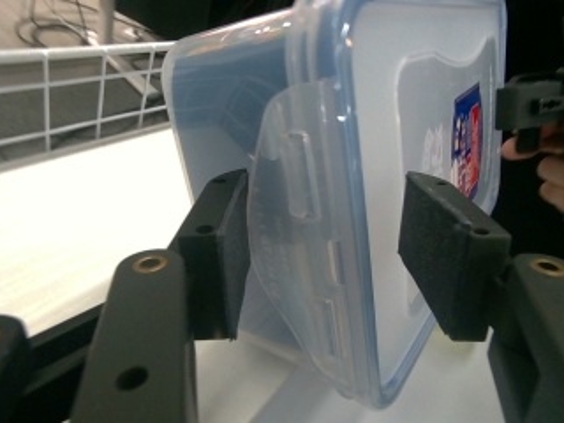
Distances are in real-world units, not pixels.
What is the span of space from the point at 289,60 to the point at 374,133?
0.132 feet

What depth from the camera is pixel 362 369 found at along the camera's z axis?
0.438 ft

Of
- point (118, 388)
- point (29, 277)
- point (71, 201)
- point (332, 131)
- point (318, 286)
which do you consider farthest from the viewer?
point (71, 201)

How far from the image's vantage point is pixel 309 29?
0.096 m

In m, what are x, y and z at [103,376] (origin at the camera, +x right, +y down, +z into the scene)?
(-0.023, 0.022, 0.051)

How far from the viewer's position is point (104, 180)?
17.42 inches

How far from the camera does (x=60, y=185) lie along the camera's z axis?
1.372 feet

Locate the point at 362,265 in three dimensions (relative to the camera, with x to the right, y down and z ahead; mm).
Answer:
(23, 15, 109)

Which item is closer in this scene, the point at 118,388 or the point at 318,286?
the point at 118,388

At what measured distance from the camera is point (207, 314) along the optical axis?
0.085 meters

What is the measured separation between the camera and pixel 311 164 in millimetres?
106

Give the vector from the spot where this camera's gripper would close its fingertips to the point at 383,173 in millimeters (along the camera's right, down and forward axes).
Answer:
(20, -15, 21)

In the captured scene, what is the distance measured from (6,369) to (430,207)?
87mm

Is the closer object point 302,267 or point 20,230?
point 302,267

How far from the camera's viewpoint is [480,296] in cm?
7.9

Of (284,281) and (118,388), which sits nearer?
(118,388)

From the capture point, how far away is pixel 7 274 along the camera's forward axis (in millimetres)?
340

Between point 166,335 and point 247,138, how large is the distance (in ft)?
0.271

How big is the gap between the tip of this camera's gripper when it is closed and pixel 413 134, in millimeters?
71

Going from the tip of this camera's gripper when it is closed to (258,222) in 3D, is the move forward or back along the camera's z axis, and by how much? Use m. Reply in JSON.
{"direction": "forward", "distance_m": 0.022}

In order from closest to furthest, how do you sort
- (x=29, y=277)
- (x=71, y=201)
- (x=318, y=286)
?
(x=318, y=286) → (x=29, y=277) → (x=71, y=201)

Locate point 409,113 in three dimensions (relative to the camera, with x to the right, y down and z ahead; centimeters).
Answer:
(5.2, -4.0, 15.3)

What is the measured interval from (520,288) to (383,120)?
3.17 inches

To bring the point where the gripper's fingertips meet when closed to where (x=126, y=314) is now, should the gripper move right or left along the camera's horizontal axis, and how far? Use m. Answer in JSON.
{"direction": "left", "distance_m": 0.040}

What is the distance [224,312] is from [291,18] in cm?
7.6

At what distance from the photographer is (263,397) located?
1.086ft

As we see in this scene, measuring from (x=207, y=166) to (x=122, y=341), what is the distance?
0.335 ft
